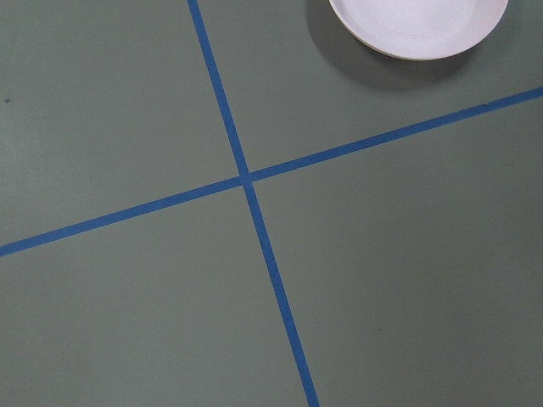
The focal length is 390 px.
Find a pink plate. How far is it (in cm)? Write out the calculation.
Position in the image: (421, 30)
Edges: (349, 30), (491, 30)
Span in pixels = 491 - 349 = 142 px
Physical span ≈ 14.8 cm
Distance = focal length * physical span / span in pixels = 390 * 14.8 / 142 = 40.6 cm
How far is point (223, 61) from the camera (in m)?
0.424
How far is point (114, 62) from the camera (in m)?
0.423
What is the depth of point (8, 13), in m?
0.428
